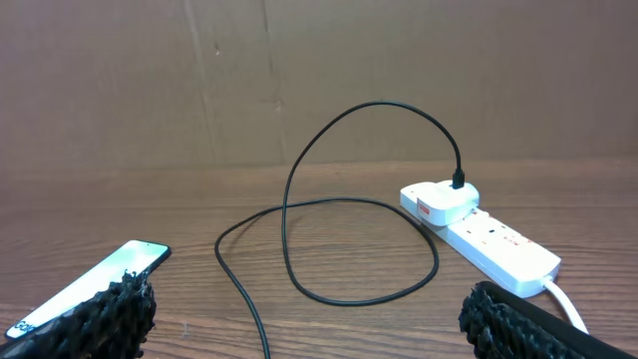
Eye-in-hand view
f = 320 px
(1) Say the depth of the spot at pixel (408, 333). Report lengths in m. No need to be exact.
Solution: 0.28 m
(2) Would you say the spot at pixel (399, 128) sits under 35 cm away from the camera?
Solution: no
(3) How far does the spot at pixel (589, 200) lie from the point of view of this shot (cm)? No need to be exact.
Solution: 44 cm
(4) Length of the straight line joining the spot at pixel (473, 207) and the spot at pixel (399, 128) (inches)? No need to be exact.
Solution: 10 in
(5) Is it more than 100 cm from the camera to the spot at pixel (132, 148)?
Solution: no
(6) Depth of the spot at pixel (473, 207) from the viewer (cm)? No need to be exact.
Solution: 38 cm
